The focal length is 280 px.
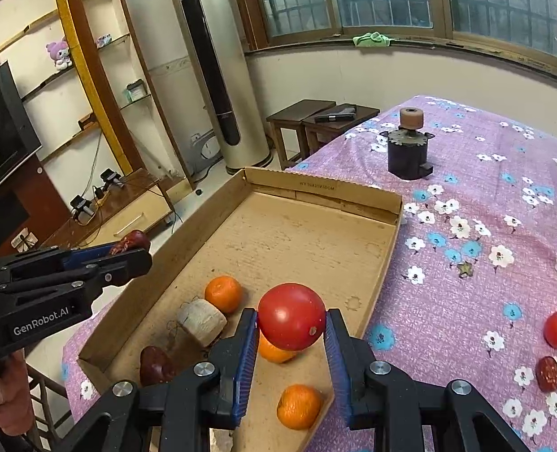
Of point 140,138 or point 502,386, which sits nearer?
point 502,386

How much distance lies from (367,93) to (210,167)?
141.3 cm

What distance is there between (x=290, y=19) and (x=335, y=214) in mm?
1973

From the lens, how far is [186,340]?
22.2 centimetres

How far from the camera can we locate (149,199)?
1577 mm

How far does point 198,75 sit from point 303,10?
2.818 feet

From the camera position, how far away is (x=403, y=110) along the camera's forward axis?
0.316 m

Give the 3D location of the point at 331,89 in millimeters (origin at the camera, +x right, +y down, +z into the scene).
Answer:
(312, -829, 1508)

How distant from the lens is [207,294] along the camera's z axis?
0.228 metres

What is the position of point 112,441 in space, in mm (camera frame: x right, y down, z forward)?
(-41, 50, 41)

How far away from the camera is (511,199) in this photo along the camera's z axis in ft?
0.892

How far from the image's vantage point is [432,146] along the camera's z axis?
402mm

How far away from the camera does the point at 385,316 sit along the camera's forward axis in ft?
0.692

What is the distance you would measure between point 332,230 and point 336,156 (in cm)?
16.5

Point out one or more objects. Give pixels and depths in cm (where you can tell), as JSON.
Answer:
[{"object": "purple flowered cloth", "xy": [484, 215], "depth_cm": 25.5}, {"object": "date", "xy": [548, 374]}, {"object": "red tomato", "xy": [292, 316], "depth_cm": 10.6}]

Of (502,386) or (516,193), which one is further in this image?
(516,193)

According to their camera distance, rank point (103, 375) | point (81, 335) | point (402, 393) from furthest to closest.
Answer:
point (81, 335)
point (103, 375)
point (402, 393)

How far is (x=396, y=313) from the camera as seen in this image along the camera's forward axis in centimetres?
21.0
